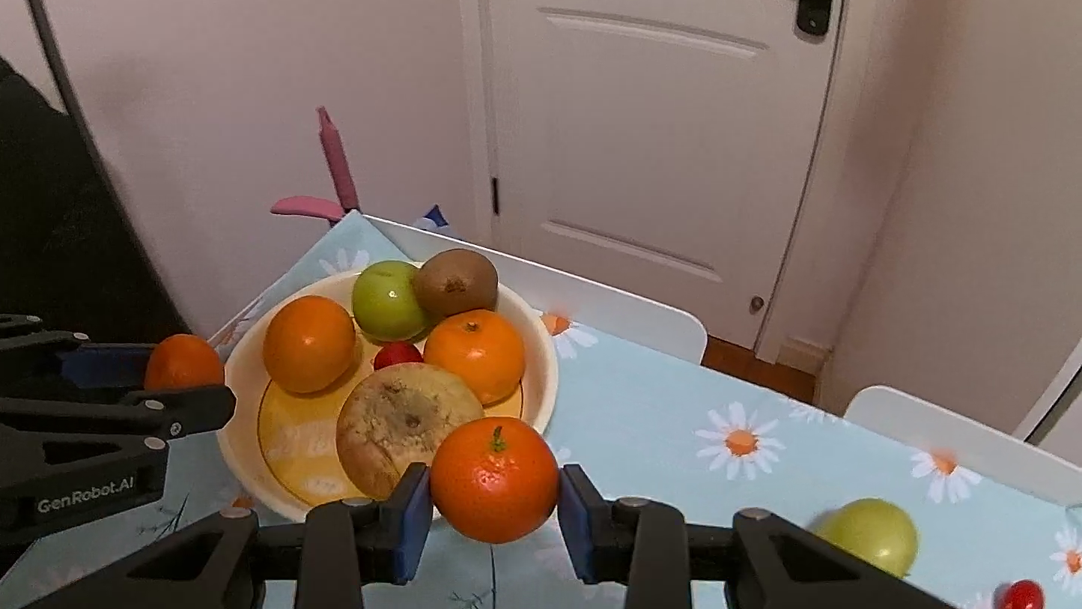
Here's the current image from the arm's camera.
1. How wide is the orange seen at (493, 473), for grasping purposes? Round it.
Something like 3 centimetres.
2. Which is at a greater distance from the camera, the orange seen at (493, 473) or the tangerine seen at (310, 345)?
Probably the tangerine.
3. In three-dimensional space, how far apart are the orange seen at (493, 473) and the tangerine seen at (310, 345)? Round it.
Somewhere around 21 centimetres.
